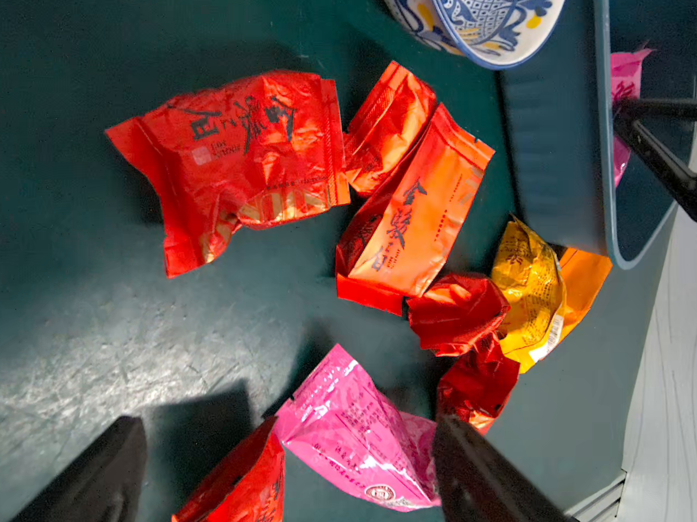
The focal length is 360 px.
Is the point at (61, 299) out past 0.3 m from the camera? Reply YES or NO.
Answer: NO
